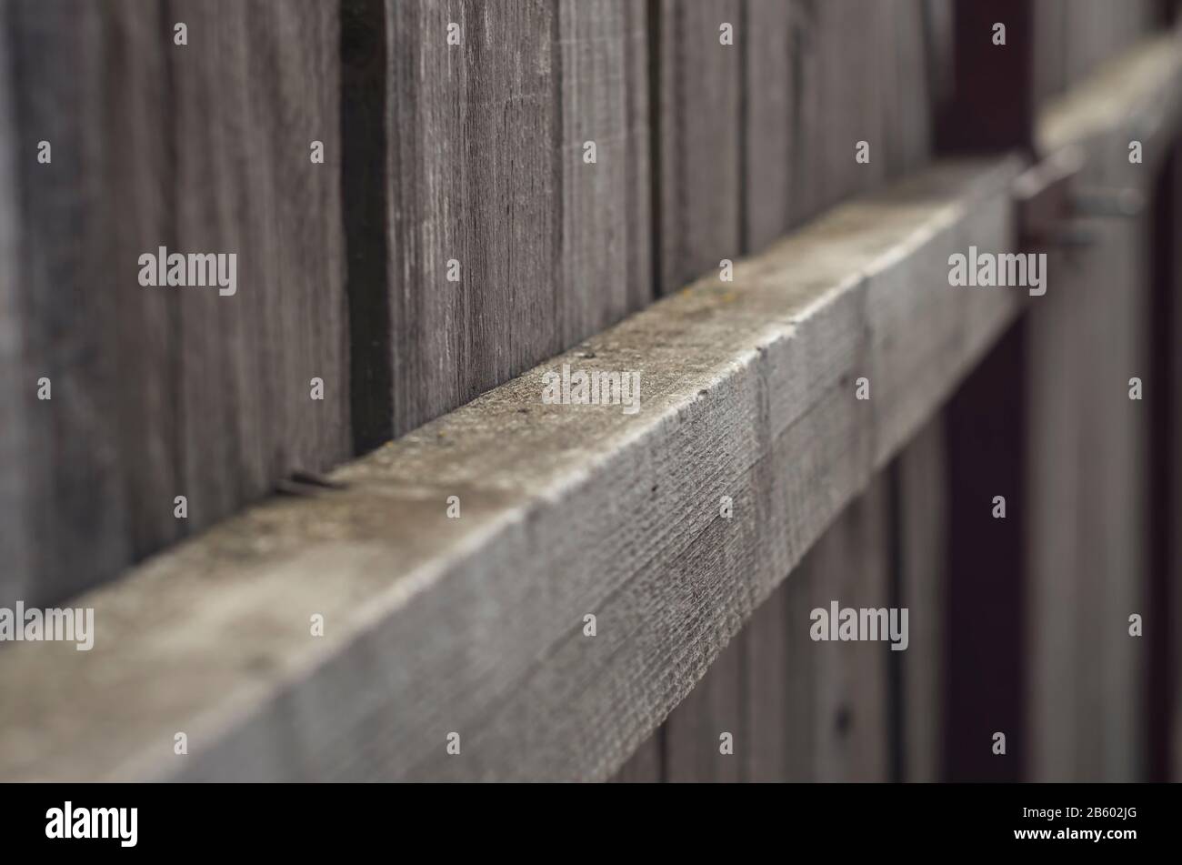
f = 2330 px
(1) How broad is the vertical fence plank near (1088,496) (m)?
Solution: around 0.08 meters
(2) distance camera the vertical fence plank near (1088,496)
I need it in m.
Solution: around 1.66 meters
